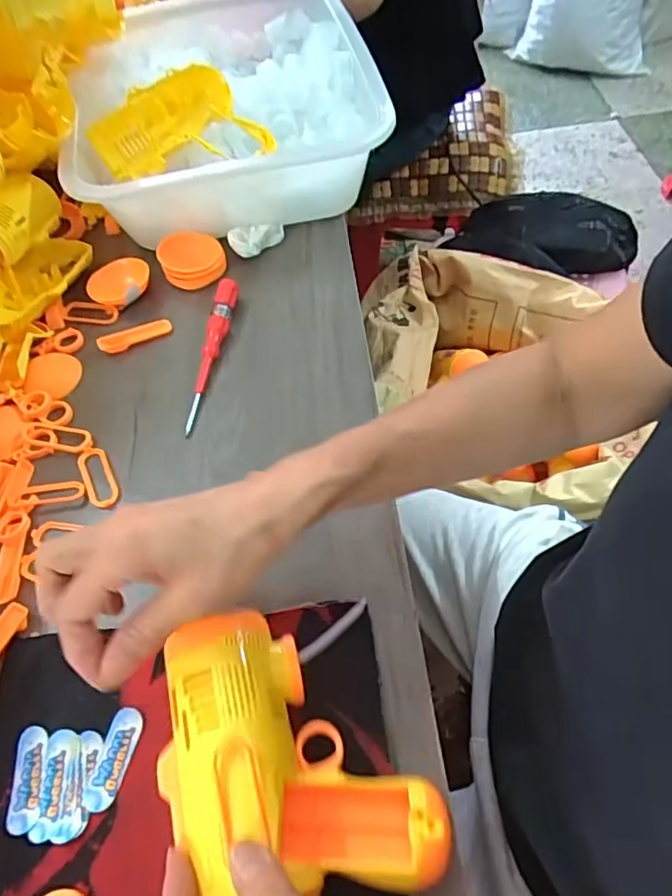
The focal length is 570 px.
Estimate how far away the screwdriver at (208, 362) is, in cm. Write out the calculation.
Edges: (229, 279), (190, 436)
Physical size parallel to the image plane: about 13.6 cm
Size in the image = sqrt((229 - 190)^2 + (436 - 279)^2) = 162 px
Distance from the camera = focal length * physical size / size in the image = 570 * 13.6 / 162 = 47.9 cm
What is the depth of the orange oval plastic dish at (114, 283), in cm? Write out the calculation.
Edges: (86, 282), (149, 282)
Physical size parallel to the image plane: about 5.8 cm
Size in the image = 149 - 86 = 63 px
Distance from the camera = focal length * physical size / size in the image = 570 * 5.8 / 63 = 52.5 cm
